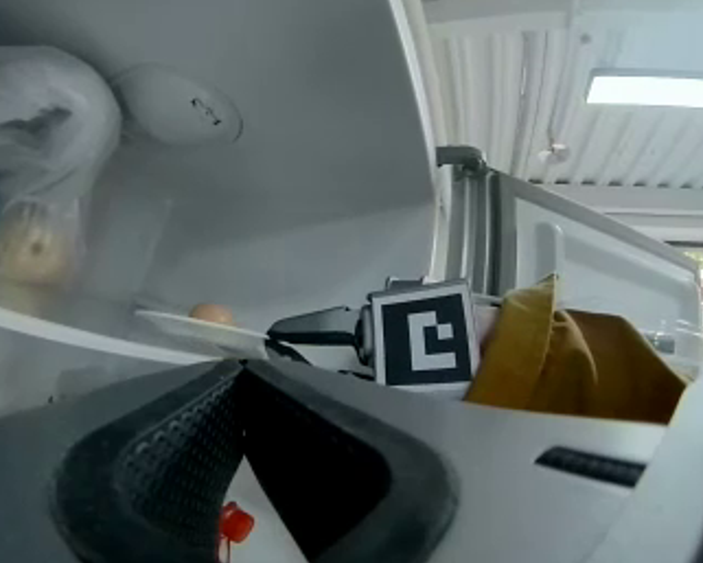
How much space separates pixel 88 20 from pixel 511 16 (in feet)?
5.74

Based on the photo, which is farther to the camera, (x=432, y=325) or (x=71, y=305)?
(x=71, y=305)

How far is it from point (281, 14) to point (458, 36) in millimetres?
1672

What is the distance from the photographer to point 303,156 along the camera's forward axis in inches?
11.88

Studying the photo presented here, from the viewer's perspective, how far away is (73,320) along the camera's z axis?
35.2 centimetres

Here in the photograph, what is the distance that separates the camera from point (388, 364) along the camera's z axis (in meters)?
0.18

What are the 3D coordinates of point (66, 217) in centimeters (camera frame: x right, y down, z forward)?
(-27.2, -5.0, 23.9)

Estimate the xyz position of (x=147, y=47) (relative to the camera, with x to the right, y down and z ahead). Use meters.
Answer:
(-0.138, -0.165, 0.164)

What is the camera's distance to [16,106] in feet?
0.38

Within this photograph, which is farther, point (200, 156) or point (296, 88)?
point (200, 156)

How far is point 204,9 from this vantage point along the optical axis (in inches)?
5.55

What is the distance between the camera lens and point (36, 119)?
136mm

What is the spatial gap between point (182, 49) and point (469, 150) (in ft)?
1.03

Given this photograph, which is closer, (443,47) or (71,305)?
(71,305)

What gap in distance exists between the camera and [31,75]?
0.379 feet

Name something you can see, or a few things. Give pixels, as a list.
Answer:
- plate [196,331]

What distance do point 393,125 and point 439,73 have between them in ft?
6.62

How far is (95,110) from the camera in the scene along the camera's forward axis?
0.538ft
